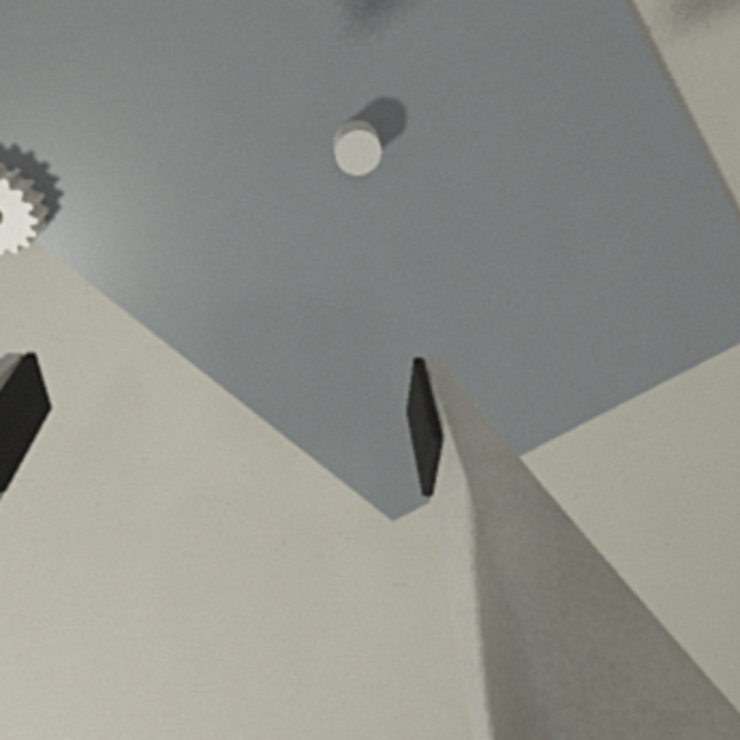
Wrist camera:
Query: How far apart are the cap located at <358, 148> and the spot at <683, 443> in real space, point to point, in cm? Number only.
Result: 23
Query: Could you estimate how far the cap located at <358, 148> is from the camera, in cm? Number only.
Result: 18
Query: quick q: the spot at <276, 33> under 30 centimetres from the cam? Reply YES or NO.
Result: YES
